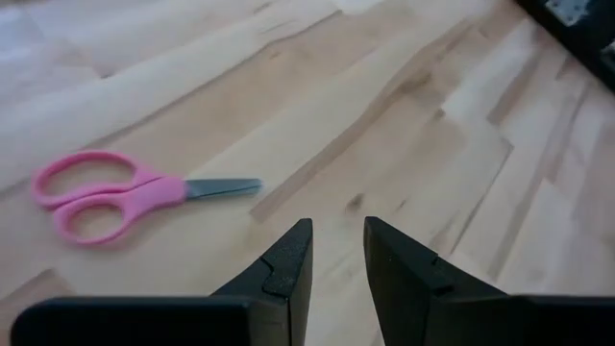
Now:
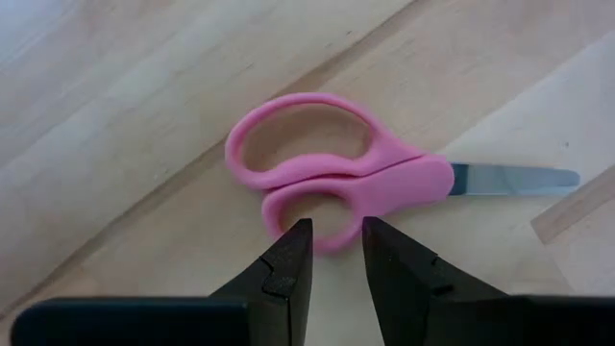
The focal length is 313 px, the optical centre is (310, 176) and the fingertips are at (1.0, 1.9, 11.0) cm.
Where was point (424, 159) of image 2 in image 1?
[166, 178]
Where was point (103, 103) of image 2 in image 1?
out of view
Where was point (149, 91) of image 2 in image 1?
out of view
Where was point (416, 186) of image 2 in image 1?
[162, 192]
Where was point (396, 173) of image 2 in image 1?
[149, 186]
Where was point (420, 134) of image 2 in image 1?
[168, 168]
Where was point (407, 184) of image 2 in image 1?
[156, 191]
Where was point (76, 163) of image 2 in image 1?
out of view
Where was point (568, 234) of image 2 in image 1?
[275, 216]
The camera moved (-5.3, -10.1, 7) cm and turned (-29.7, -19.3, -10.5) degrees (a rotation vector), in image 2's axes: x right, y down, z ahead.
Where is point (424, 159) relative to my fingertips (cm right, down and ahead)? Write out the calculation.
In image 1: (166, 178)
Lens distortion: small
With the camera's turn undone = (166, 178) rotated by (29.7, 19.3, 10.5) degrees = (287, -12)
Parallax in y = -12 - 159 = -171 px
Pixels from centre = -12 - 176 = -188 px
Depth = (focal length * move down - pixels from centre * move ahead) / parallax = (313 * (-10.1) - (-188) * 7) / (-171) = (-3161.3 - (-1316)) / (-171) = -1845.3 / (-171) = 10.8 cm
Right of the camera = (x - centre x) * depth / focal length = (424 - 310) * 10.8 / 313 = 3.9 cm
Down from the camera = (y - centre y) * depth / focal length = (159 - 176) * 10.8 / 313 = -0.6 cm
Offset = (right, down, depth) - fingertips = (3.9, -0.6, 10.8) - (1.0, 1.9, 11.0) = (2.9, -2.5, -0.2) cm
Between the fingers? no
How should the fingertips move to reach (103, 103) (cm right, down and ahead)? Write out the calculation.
In image 1: out of view, so can't triangulate
Estimated depth ~ 10.3 cm
Right of the camera = (x - centre x) * depth / focal length = (103 - 310) * 10.3 / 313 = -6.8 cm
Down from the camera = (y - centre y) * depth / focal length = (103 - 176) * 10.3 / 313 = -2.4 cm
Offset = (right, down, depth) - fingertips = (-6.8, -2.4, 10.3) - (1.0, 1.9, 11.0) = (-7.8, -4.3, -0.7) cm
Between the fingers? no
